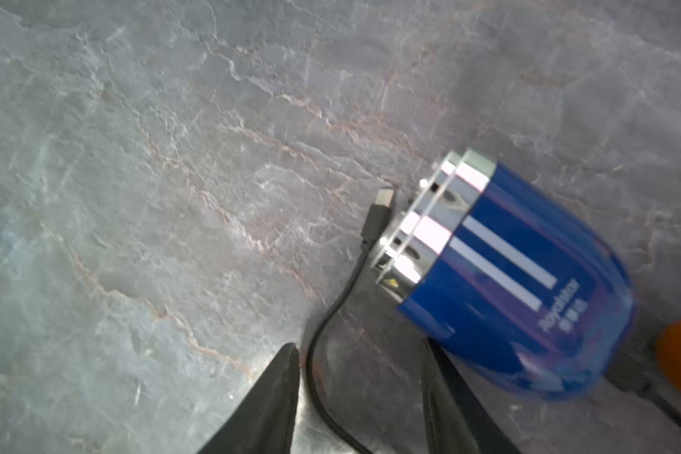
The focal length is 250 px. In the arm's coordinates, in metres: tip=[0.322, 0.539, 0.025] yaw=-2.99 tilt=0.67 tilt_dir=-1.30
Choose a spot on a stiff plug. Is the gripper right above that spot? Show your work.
Stiff plug: pixel (382, 202)
Spot straight below the gripper: (360, 360)
Error right in the picture ≈ 0.009 m
Error up in the picture ≈ 0.059 m
Picture right, in the arm's axes = (cos(yaw), sin(yaw)) = (cos(-2.99), sin(-2.99)) = (-0.989, -0.151)
Picture up, in the arm's axes = (-sin(yaw), cos(yaw)) = (0.151, -0.989)
Move = error right × picture right + error up × picture up = 0.009 × (-0.989, -0.151) + 0.059 × (0.151, -0.989) = (0.000, -0.060) m
Goal = tip + move = (0.322, 0.539) + (0.000, -0.060) = (0.322, 0.479) m
Length of the move = √(0.000² + (-0.060)²) = 0.060 m
Lined up (within 0.02 m)? 0.060 ≥ 0.02, so no
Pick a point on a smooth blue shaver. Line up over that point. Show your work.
Smooth blue shaver: pixel (510, 283)
Spot straight below the gripper: (360, 360)
Error right in the picture ≈ 0.043 m
Error up in the picture ≈ 0.029 m
Picture right, in the arm's axes = (cos(yaw), sin(yaw)) = (cos(-2.99), sin(-2.99)) = (-0.989, -0.151)
Picture up, in the arm's axes = (-sin(yaw), cos(yaw)) = (0.151, -0.989)
Move = error right × picture right + error up × picture up = 0.043 × (-0.989, -0.151) + 0.029 × (0.151, -0.989) = (-0.038, -0.035) m
Goal = tip + move = (0.322, 0.539) + (-0.038, -0.035) = (0.284, 0.504) m
Length of the move = √((-0.038)² + (-0.035)²) = 0.052 m
Already lined up (within 0.02 m)? 0.052 ≥ 0.02, so no
